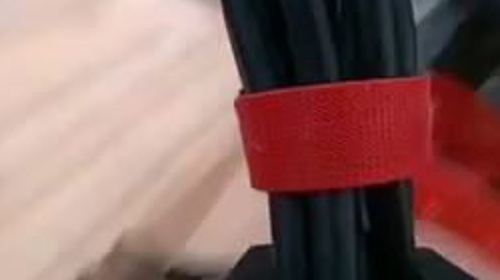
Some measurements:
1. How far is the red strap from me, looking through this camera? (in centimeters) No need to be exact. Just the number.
8
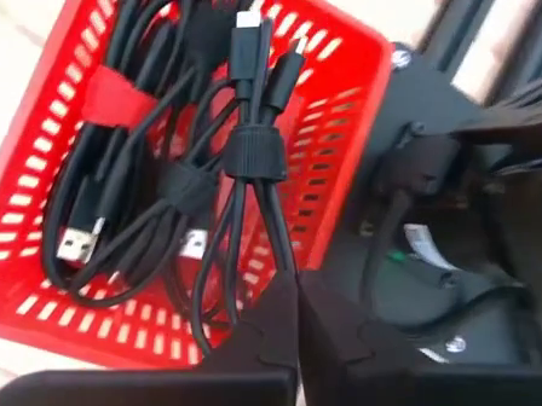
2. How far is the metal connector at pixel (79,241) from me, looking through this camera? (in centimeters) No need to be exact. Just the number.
15
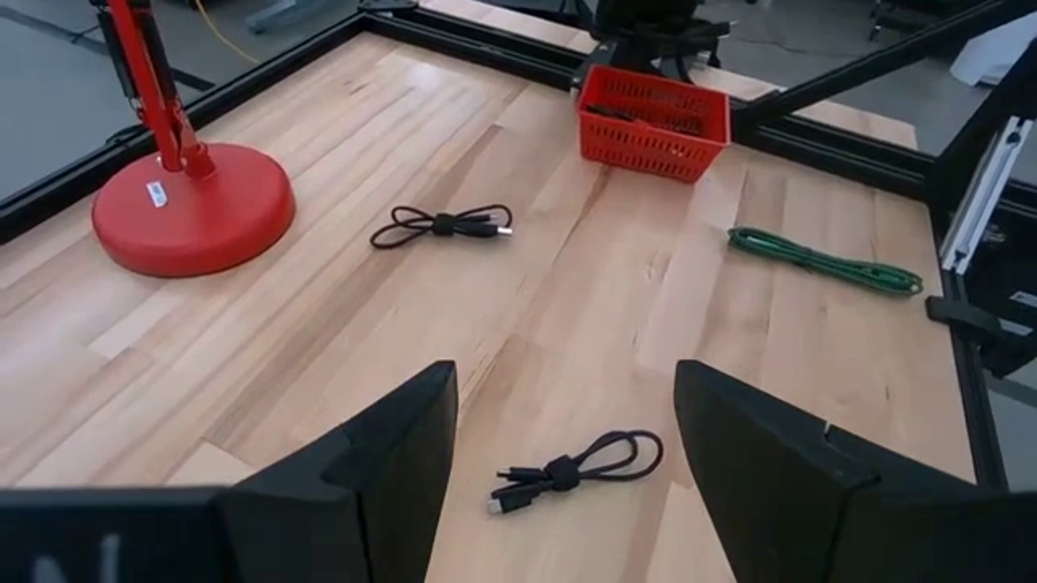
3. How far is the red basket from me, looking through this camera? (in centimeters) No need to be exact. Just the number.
53
